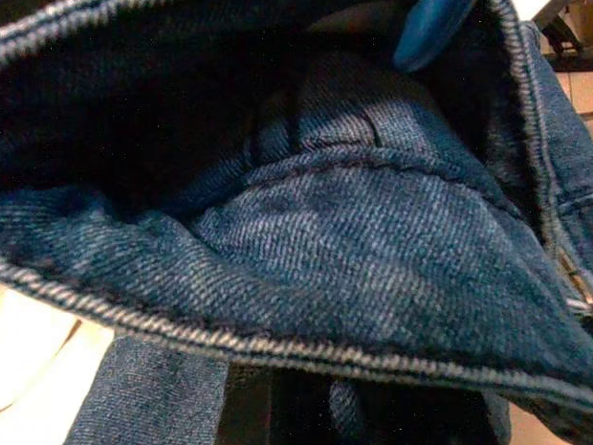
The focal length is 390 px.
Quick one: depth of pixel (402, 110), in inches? 2.7 in
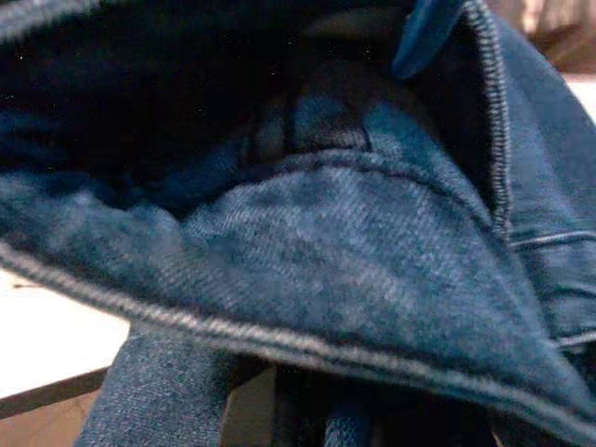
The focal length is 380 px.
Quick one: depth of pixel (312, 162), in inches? 2.7 in
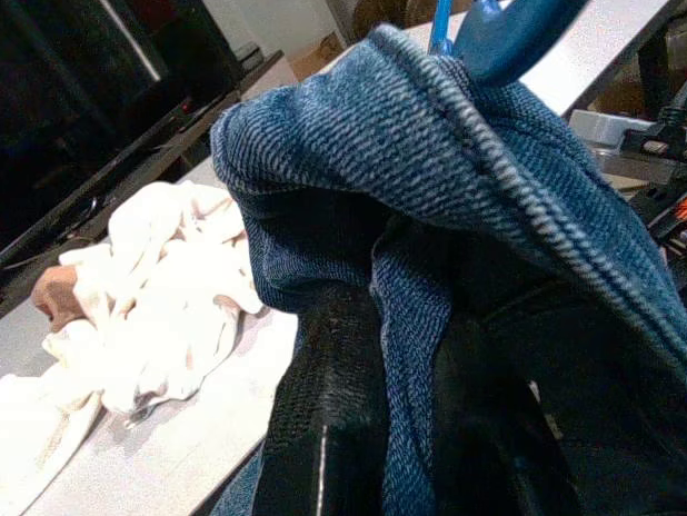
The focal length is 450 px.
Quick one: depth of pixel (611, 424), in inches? 4.0 in
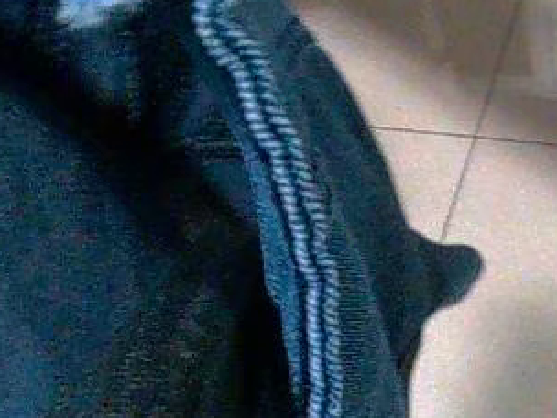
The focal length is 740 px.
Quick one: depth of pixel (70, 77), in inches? 4.4 in
